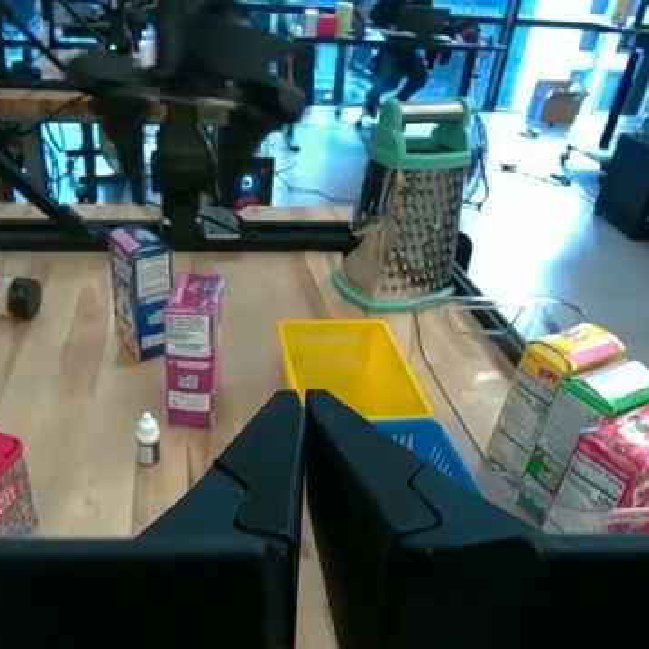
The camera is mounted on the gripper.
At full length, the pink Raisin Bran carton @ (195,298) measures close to 13.4 cm.
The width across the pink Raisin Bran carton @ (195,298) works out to 4.2 cm.
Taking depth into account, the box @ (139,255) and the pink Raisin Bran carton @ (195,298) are 10.5 cm apart.
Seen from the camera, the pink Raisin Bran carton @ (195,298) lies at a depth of 48.5 cm.
